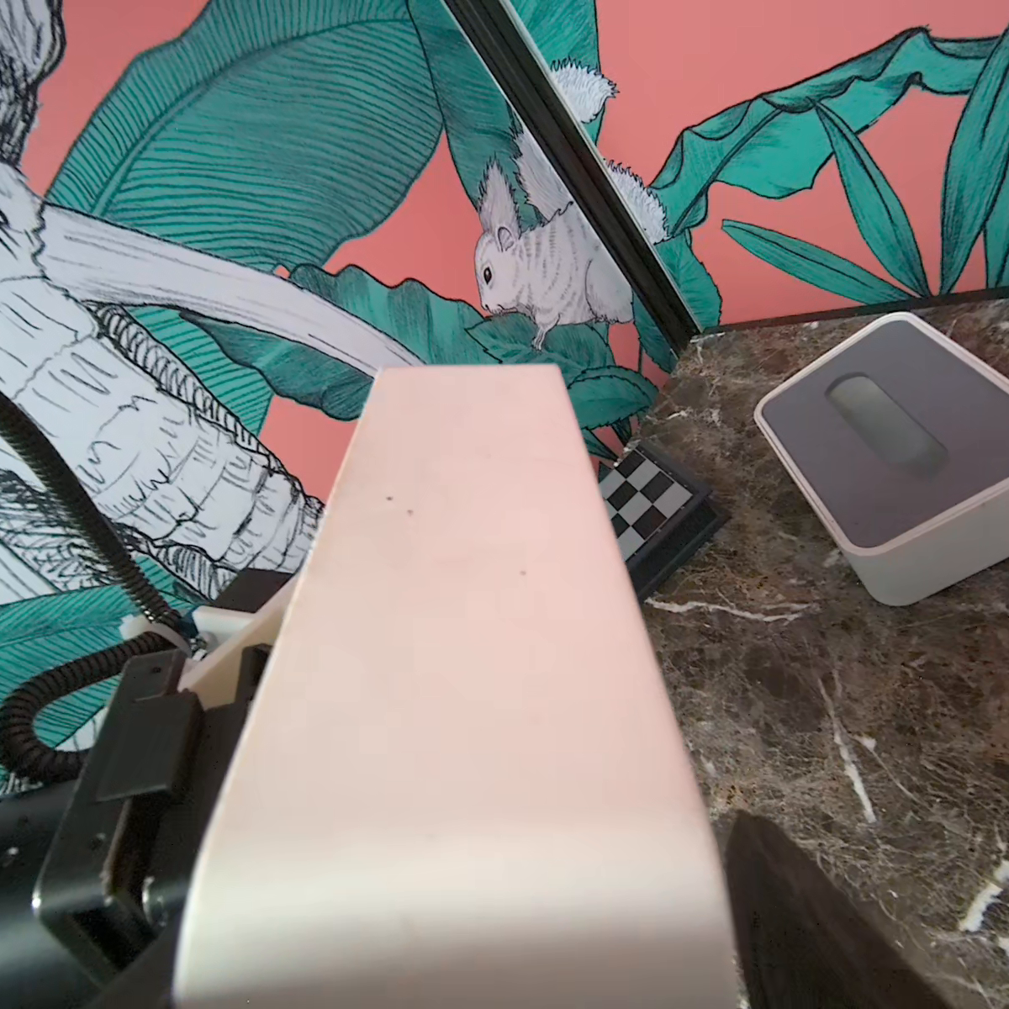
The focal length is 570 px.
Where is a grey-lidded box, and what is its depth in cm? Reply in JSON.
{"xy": [933, 464], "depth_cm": 33.9}
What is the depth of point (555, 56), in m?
0.55
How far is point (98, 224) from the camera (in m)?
0.42
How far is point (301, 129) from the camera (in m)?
0.48
